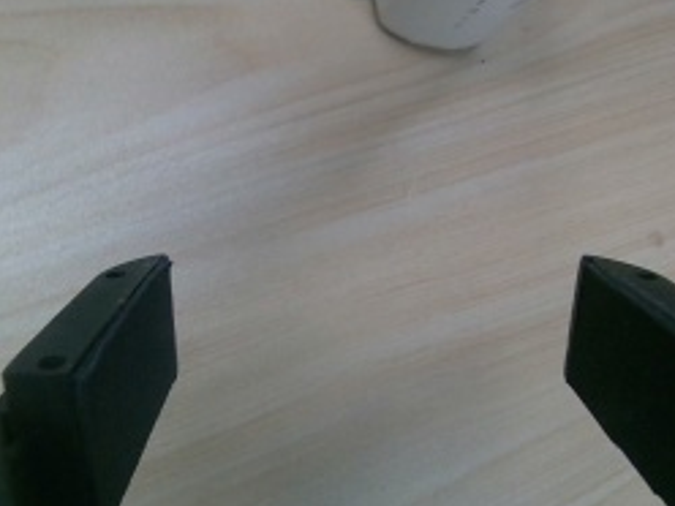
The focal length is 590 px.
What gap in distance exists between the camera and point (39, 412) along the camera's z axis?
0.211 ft

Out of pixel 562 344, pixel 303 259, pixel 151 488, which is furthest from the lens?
pixel 562 344

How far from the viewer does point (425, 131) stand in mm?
184

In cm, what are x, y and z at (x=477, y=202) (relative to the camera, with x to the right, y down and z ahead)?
(4.3, -1.6, 18.6)

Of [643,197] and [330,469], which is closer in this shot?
[330,469]

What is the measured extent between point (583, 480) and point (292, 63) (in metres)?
0.15

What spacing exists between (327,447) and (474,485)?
0.05m

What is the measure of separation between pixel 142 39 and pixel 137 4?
10mm

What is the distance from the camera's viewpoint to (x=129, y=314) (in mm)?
79

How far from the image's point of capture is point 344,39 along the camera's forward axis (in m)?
0.18

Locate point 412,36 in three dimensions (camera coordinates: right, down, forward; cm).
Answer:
(2.2, -6.5, 18.0)

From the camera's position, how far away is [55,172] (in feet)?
0.48

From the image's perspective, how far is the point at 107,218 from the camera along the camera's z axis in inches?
5.92

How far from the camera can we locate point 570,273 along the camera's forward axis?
0.19m

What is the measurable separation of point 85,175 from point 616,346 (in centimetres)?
12.7

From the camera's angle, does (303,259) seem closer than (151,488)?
No

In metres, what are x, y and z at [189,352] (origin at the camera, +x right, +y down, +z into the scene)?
(-0.039, 0.026, 0.152)

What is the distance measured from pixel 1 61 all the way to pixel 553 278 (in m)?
0.17

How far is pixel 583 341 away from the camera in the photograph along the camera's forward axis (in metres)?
0.10

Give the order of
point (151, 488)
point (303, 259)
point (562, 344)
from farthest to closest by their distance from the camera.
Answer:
point (562, 344), point (303, 259), point (151, 488)

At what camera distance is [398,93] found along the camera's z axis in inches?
7.18

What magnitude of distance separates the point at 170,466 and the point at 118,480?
0.255ft

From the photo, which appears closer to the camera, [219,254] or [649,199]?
[219,254]
